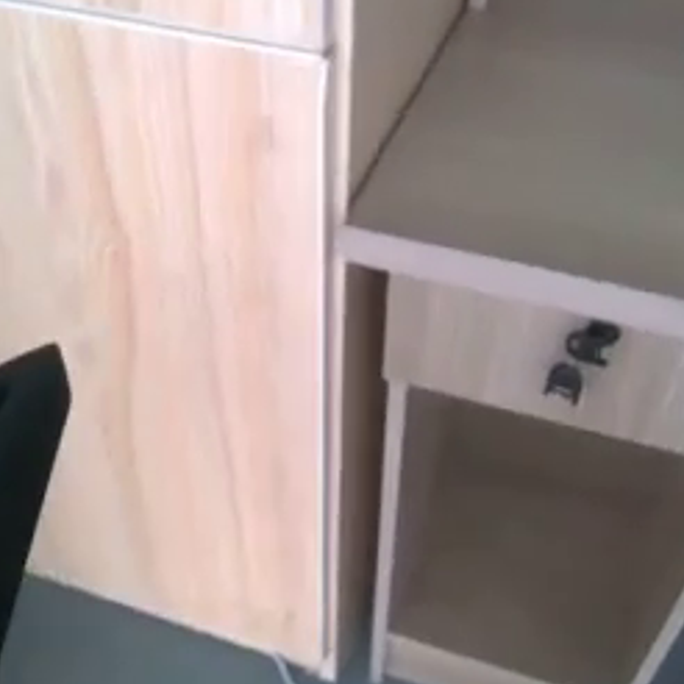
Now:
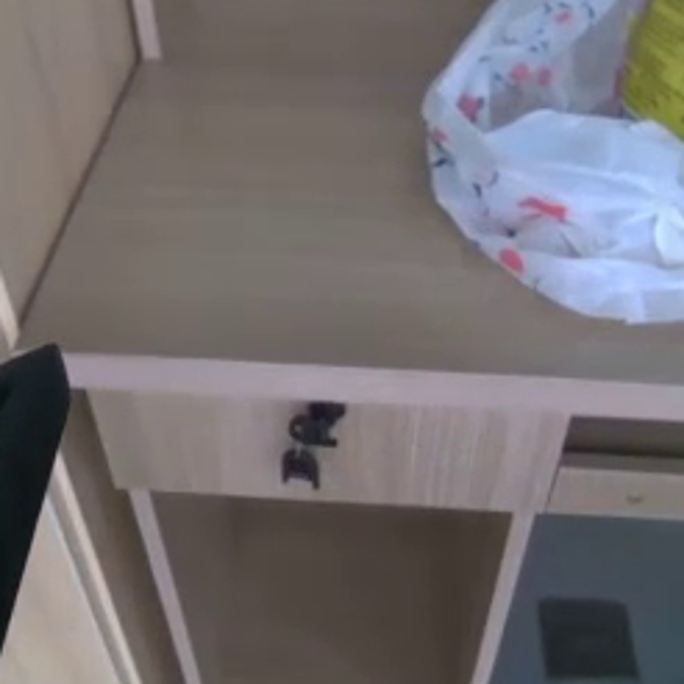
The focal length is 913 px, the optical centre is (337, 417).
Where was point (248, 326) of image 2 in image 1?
[549, 242]
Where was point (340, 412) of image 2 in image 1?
[615, 336]
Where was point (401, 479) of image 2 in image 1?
[651, 416]
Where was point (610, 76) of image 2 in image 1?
out of view
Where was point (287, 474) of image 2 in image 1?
[550, 387]
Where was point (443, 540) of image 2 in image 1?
[633, 526]
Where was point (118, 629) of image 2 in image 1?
[338, 518]
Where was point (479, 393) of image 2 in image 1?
out of view
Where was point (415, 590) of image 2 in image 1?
[598, 566]
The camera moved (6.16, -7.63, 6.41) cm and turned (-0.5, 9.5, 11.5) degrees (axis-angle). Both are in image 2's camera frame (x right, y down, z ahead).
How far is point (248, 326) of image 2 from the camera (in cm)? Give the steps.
Match in image 1: (549, 242)
Lens distortion: small
Corrected for the turn = (549, 242) rotated by (0.5, -9.5, -11.5) degrees = (356, 214)
Disparity in y = 214 - 326 = -112 px
Pixels from centre = 214 - 417 = -203 px
Depth = (focal length · move down - pixels from centre · move ahead) / disparity = (913 · (-7.63) - (-203) · 6.41) / (-112) = (-6966.19 - (-1301.23)) / (-112) = -5664.96 / (-112) = 50.6 cm
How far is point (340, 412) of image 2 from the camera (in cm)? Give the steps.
Match in image 1: (615, 336)
Lens distortion: small
Corrected for the turn = (615, 336) rotated by (0.5, -9.5, -11.5) degrees = (436, 294)
Disparity in y = 294 - 412 = -118 px
Pixels from centre = 294 - 417 = -123 px
Depth = (focal length · move down - pixels from centre · move ahead) / disparity = (913 · (-7.63) - (-123) · 6.41) / (-118) = (-6966.19 - (-788.43)) / (-118) = -6177.76 / (-118) = 52.4 cm
